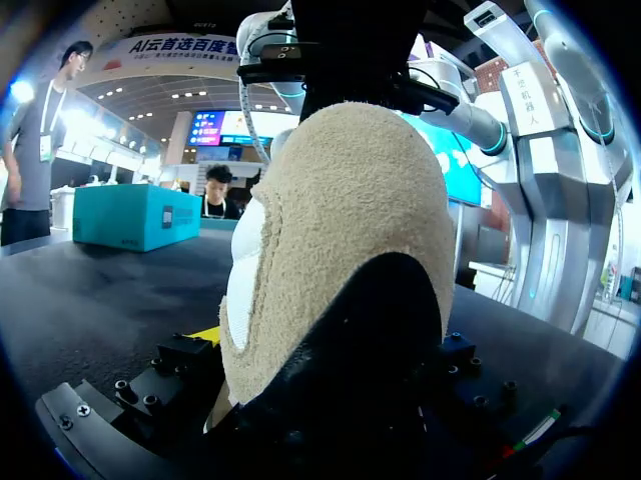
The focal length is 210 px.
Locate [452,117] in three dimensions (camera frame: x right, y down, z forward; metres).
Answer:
(0.307, -0.293, 0.351)

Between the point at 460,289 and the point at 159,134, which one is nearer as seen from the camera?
the point at 460,289

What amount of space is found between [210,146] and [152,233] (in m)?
6.054

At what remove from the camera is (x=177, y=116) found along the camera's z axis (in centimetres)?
449.7

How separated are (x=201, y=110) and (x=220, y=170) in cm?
562.5

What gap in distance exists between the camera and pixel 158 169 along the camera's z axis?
4.630 m

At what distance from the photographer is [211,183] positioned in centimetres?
136.3

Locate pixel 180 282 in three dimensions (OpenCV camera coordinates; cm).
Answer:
(-17.7, 4.9, 22.7)

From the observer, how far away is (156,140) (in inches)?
176.15

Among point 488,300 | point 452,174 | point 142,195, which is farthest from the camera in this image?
point 452,174

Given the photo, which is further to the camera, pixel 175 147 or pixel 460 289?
pixel 175 147

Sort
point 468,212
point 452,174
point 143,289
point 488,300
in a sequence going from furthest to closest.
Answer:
point 468,212, point 452,174, point 488,300, point 143,289

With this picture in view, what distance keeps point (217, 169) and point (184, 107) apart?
5816mm

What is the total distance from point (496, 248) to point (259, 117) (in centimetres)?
630.0

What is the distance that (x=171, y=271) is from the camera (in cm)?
25.9

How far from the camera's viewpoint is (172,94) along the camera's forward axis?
398.6 cm

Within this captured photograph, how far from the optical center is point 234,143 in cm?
514.4

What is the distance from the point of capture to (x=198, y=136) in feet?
16.057

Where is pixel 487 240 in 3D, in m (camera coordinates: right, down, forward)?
(1.600, -0.039, 1.554)

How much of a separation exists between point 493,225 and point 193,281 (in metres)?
2.432

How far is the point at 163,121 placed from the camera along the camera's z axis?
4371 mm

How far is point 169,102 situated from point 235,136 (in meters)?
2.778
